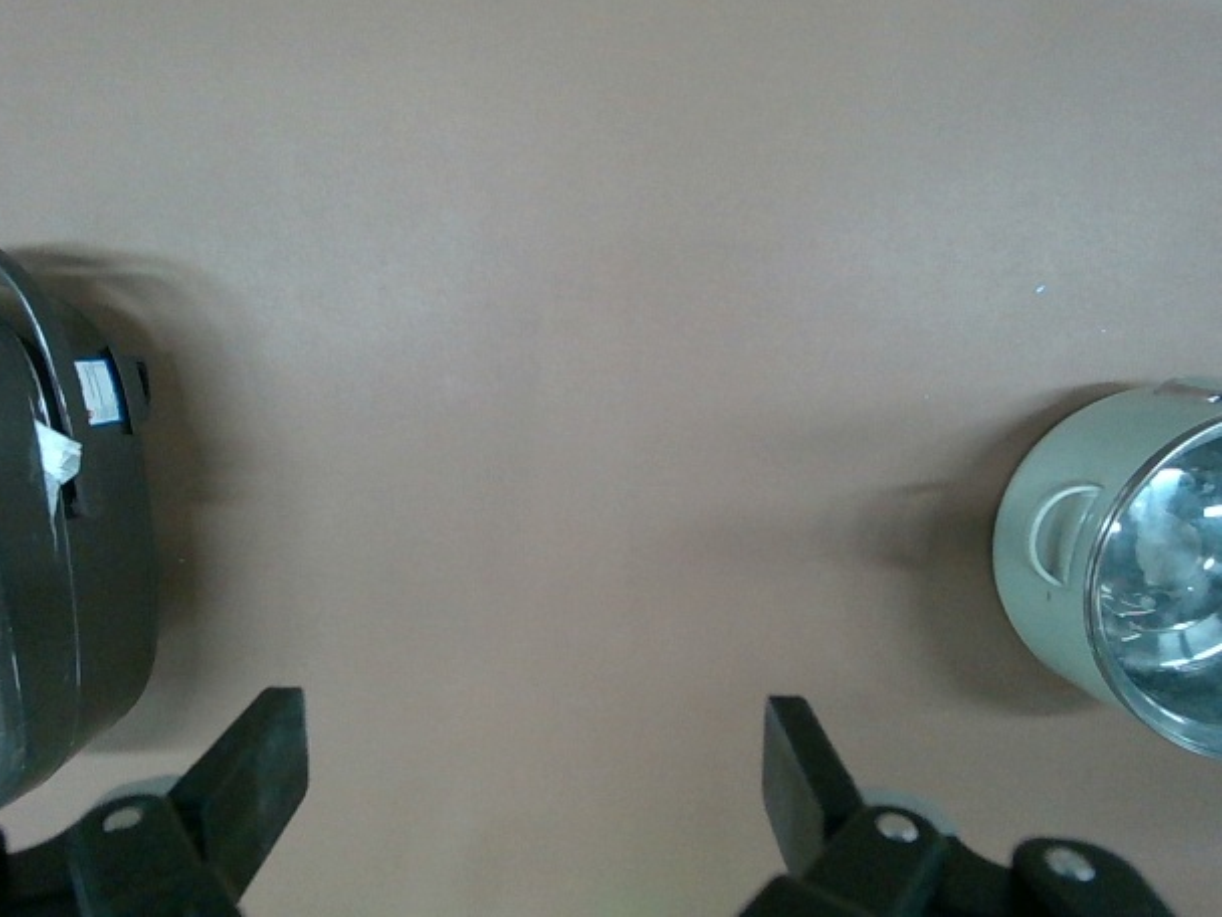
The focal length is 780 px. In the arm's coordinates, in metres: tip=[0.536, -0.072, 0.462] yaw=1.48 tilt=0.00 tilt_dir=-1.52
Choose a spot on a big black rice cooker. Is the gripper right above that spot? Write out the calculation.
Big black rice cooker: pixel (17, 537)
Where the gripper would land: (575, 469)
Error right in the image ≈ -0.329 m
Error up in the image ≈ -0.014 m
Image right, in the arm's axes = (cos(yaw), sin(yaw)) = (cos(1.48), sin(1.48)) = (0.091, 0.996)
Image up, in the arm's axes = (-sin(yaw), cos(yaw)) = (-0.996, 0.091)
Move = error right × image right + error up × image up = -0.329 × (0.091, 0.996) + (-0.014) × (-0.996, 0.091) = (-0.016, -0.329) m
Goal = tip + move = (0.536, -0.072) + (-0.016, -0.329) = (0.520, -0.401) m
Length of the move = √((-0.016)² + (-0.329)²) = 0.329 m
Lined up (within 0.02 m)? 0.329 ≥ 0.02, so no
